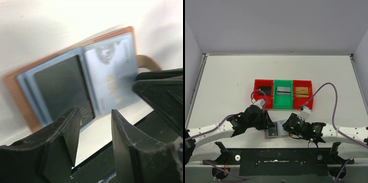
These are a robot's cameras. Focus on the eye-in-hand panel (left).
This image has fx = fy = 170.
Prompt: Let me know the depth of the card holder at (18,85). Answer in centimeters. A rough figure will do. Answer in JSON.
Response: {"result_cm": 15}

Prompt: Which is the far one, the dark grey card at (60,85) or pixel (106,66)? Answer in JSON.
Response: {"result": "pixel (106,66)"}

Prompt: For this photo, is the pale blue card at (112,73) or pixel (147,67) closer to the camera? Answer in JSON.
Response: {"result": "pale blue card at (112,73)"}

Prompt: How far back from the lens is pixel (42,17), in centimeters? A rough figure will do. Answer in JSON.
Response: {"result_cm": 15}

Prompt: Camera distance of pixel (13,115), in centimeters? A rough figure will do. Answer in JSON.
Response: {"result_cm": 16}

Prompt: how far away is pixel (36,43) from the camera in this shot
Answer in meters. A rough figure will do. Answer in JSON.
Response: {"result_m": 0.15}

